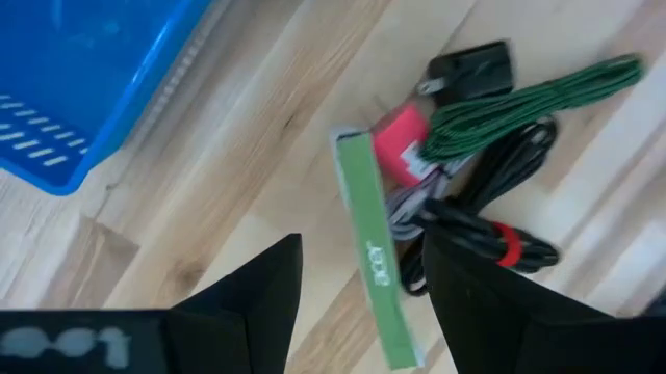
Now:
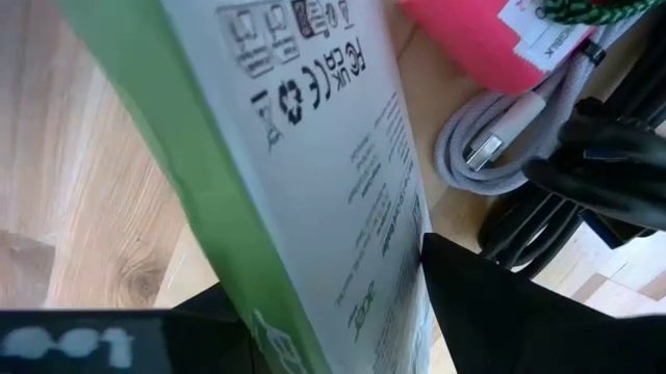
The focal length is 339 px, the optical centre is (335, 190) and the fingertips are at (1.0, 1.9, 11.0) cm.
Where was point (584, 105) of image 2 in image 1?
[448, 197]
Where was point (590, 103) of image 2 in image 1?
[450, 197]
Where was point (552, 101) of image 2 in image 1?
[430, 194]
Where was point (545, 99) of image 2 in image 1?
[426, 192]
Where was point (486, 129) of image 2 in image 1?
[401, 205]
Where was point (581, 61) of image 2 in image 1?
[441, 176]
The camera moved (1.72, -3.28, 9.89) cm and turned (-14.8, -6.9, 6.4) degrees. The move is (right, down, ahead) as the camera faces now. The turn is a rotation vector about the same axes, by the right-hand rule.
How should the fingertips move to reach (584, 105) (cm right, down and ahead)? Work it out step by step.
Match in image 1: (448, 197)
Lens distortion: small
With the camera's turn undone = (448, 197) rotated by (14.8, 6.9, -6.4) degrees = (495, 90)
Disparity in x = 495 - 584 = -89 px
Pixels from centre = 495 - 335 = 160 px
Depth = (focal length × move right - pixels from centre × move ahead) / disparity = (339 × 1.72 - 160 × 9.89) / (-89) = (583.08 - 1582.4) / (-89) = -999.32 / (-89) = 11.2 cm
Right of the camera ≈ 8.4 cm
Down from the camera ≈ -2.9 cm
From the fingertips = (right, down, depth) - fingertips = (8.4, -2.9, 11.2) - (1.0, 1.9, 11.0) = (7.4, -4.8, 0.2) cm
Between the fingers? no
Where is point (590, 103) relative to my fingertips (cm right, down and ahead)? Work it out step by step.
Match in image 1: (450, 197)
Lens distortion: small
With the camera's turn undone = (450, 197) rotated by (14.8, 6.9, -6.4) degrees = (498, 89)
Disparity in x = 498 - 590 = -92 px
Pixels from centre = 498 - 335 = 163 px
Depth = (focal length × move right - pixels from centre × move ahead) / disparity = (339 × 1.72 - 163 × 9.89) / (-92) = (583.08 - 1612.07) / (-92) = -1028.99 / (-92) = 11.2 cm
Right of the camera ≈ 8.6 cm
Down from the camera ≈ -2.9 cm
From the fingertips = (right, down, depth) - fingertips = (8.6, -2.9, 11.2) - (1.0, 1.9, 11.0) = (7.6, -4.8, 0.2) cm
Between the fingers? no
